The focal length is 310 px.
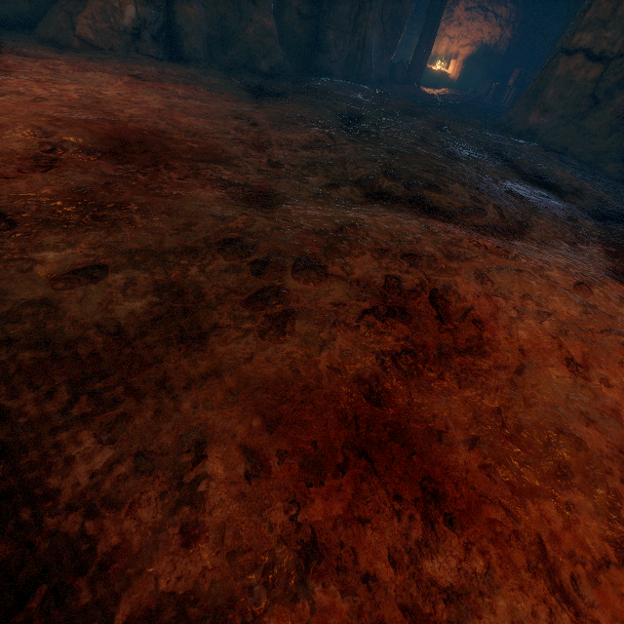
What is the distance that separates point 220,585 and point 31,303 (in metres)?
1.29

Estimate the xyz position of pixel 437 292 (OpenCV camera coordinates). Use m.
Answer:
(0.72, -0.11, 1.80)

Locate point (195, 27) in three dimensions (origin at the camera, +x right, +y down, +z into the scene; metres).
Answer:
(-2.50, -6.10, 6.70)

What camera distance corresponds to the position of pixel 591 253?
10.1 ft

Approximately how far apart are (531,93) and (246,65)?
679 centimetres

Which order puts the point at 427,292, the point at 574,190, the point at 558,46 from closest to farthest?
the point at 427,292, the point at 574,190, the point at 558,46

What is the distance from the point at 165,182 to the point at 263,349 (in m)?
1.71

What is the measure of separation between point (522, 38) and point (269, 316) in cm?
1874

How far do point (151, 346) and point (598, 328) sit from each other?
2495 millimetres

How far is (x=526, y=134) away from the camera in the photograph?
737 centimetres

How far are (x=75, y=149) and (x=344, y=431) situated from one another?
2.91 m

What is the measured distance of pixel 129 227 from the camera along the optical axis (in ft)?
5.76

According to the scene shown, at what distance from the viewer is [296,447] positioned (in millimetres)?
1076

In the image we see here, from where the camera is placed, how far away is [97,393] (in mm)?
1080

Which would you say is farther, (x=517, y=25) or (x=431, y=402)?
(x=517, y=25)

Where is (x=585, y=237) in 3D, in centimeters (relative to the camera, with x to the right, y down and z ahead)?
(302, -82, 344)

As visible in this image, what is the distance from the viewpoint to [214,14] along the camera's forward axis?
721 centimetres

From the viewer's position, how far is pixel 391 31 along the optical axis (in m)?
10.3

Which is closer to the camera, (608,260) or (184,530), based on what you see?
(184,530)

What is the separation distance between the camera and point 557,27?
12.7 metres

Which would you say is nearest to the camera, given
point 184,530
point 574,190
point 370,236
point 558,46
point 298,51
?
point 184,530

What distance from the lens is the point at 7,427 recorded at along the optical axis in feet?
3.18
